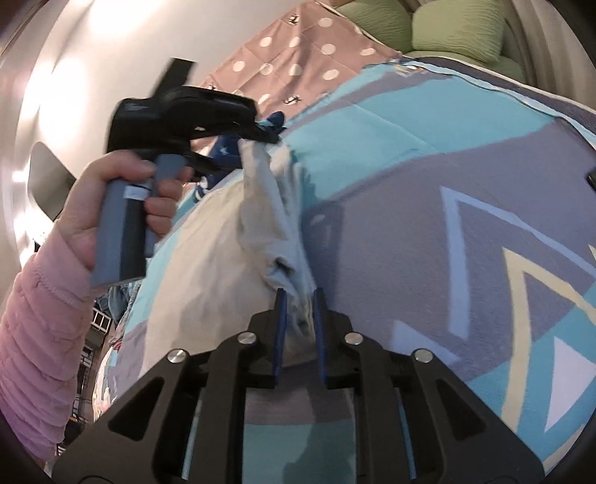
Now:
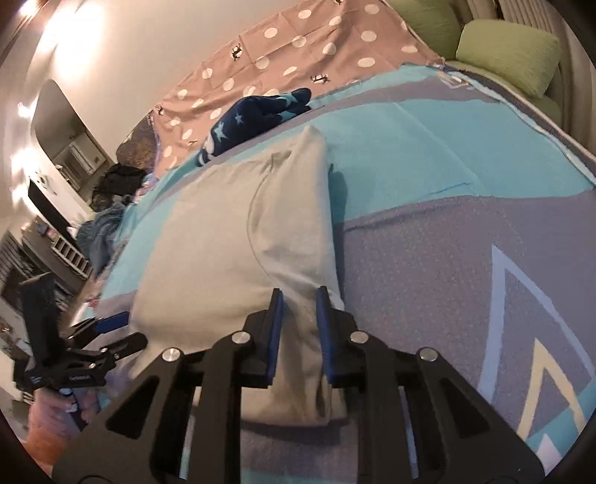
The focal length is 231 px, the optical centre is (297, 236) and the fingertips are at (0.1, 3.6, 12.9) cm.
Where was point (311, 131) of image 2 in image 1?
[284, 145]
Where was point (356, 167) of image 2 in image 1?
[323, 165]
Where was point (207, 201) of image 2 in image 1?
[206, 222]
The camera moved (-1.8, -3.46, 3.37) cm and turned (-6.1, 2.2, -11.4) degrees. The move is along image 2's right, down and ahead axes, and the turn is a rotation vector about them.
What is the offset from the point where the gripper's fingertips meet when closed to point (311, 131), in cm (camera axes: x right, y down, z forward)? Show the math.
In image 1: (284, 145)
Lens distortion: too large to triangulate
Depth by eye: about 23.8 cm
Right of the camera: about 1.5 cm
Down from the camera: about -11.7 cm
Offset = (right, down, depth) - fingertips = (1.5, -11.7, 23.8) - (0.1, 3.6, 12.9) = (1.4, -15.3, 10.9) cm
Between the fingers? no
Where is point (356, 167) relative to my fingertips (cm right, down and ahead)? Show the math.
In image 1: (323, 165)
Lens distortion: too large to triangulate
Depth by eye: about 20.3 cm
Right of the camera: about 5.4 cm
Down from the camera: about -6.4 cm
Offset = (right, down, depth) - fingertips = (5.4, -6.4, 20.3) - (0.1, 3.6, 12.9) = (5.3, -10.0, 7.4) cm
Between the fingers? no
